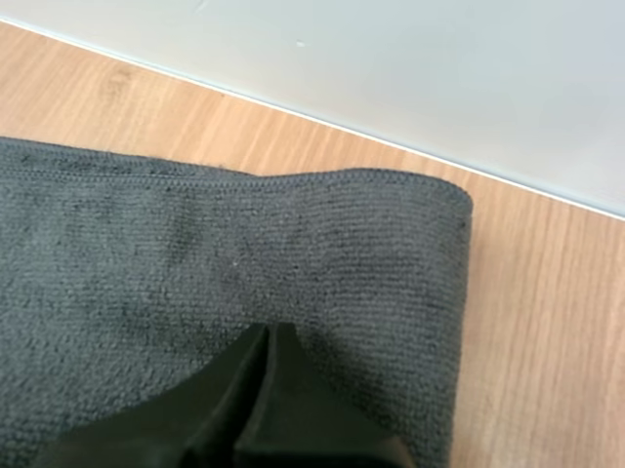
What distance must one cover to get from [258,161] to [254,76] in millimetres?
35

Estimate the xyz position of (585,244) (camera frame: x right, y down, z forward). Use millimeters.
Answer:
(90, 2, 126)

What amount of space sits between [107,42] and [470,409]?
0.20 m

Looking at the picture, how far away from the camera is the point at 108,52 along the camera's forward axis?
0.16 meters

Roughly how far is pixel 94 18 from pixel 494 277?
184 mm

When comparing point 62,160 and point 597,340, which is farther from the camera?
point 62,160

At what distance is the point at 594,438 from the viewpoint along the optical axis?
4.28 inches

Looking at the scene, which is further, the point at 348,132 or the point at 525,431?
the point at 348,132

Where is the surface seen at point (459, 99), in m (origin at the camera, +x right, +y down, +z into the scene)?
(0.047, -0.046, 0.125)

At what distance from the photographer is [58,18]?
159 mm

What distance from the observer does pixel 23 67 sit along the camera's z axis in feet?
0.50

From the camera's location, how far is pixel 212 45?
5.56 inches

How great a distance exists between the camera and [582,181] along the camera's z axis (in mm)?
130

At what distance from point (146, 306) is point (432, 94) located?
0.392ft

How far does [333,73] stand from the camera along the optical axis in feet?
0.43

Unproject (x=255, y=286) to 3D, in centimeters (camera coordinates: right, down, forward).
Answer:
(-2.1, 1.7, 13.1)

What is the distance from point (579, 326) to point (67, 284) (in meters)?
0.17

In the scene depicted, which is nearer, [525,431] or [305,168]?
[525,431]

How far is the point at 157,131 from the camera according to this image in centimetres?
14.2

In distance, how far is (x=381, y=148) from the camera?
13.8cm

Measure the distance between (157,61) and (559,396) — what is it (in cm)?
18.7
